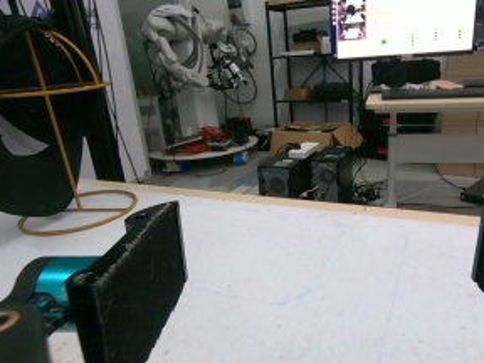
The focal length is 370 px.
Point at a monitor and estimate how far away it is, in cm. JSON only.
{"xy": [405, 26], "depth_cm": 158.6}
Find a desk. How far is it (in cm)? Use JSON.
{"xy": [479, 105], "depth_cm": 130.5}
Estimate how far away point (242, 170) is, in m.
2.963
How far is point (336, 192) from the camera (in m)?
1.858
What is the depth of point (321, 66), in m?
3.328
